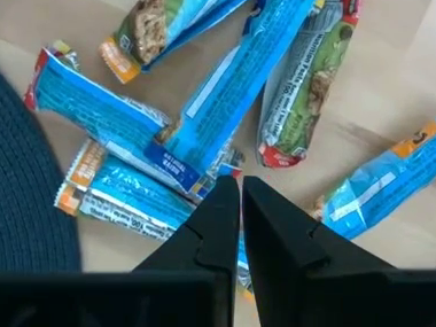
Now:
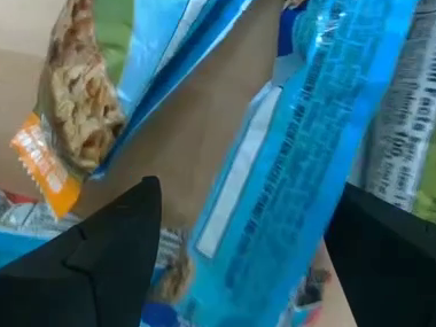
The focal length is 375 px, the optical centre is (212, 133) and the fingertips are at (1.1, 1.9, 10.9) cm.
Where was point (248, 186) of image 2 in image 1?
[217, 84]
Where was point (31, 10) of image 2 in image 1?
out of view
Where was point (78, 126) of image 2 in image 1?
[146, 41]
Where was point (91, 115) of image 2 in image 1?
[153, 38]
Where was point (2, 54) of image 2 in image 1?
[101, 2]
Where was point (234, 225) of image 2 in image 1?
[207, 102]
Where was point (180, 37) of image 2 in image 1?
[200, 15]
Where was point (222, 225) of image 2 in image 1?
[201, 102]
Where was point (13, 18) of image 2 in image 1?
out of view
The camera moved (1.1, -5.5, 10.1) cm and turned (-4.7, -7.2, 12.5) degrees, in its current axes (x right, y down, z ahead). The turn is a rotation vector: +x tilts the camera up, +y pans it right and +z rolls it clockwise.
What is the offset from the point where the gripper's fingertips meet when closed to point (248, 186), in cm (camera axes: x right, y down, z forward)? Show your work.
In image 1: (217, 84)
Lens distortion: small
Corrected for the turn = (217, 84) rotated by (4.7, 7.2, -12.5) degrees = (250, 47)
Disparity in y = 47 - 186 = -139 px
Pixels from centre = 47 - 133 = -86 px
Depth = (focal length * move down - pixels from centre * move ahead) / disparity = (375 * (-5.5) - (-86) * 10.1) / (-139) = (-2062.5 - (-868.6)) / (-139) = -1193.9 / (-139) = 8.6 cm
Right of the camera = (x - centre x) * depth / focal length = (248 - 212) * 8.6 / 375 = 0.8 cm
Down from the camera = (y - centre y) * depth / focal length = (186 - 133) * 8.6 / 375 = 1.2 cm
Offset = (right, down, depth) - fingertips = (0.8, 1.2, 8.6) - (1.1, 1.9, 10.9) = (-0.3, -0.7, -2.3) cm
Would the fingertips close on that exact spot? maybe
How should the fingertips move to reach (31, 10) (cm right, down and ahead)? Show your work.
In image 1: out of view, so can't triangulate
Estimated depth ≈ 10.9 cm
Right of the camera = (x - centre x) * depth / focal length = (31 - 212) * 10.9 / 375 = -5.3 cm
Down from the camera = (y - centre y) * depth / focal length = (10 - 133) * 10.9 / 375 = -3.6 cm
Offset = (right, down, depth) - fingertips = (-5.3, -3.6, 10.9) - (1.1, 1.9, 10.9) = (-6.4, -5.5, 0.0) cm
Would the fingertips close on that exact spot? no
